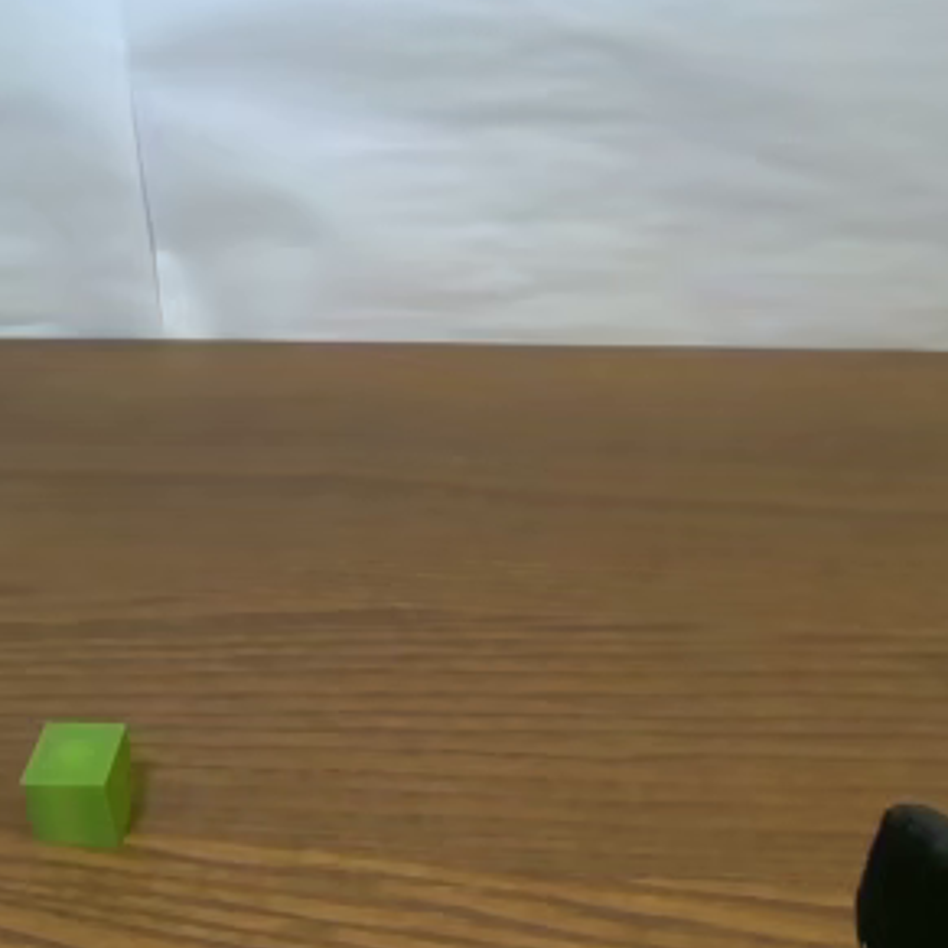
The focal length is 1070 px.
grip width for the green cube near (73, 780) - 0.032 meters.
